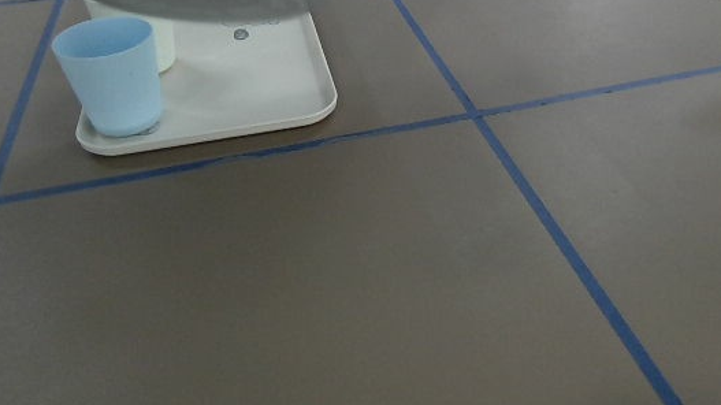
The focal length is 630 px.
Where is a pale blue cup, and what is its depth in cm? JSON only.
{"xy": [112, 82], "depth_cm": 50.8}
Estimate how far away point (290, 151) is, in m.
0.535
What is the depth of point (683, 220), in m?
0.468
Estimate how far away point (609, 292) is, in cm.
41.3
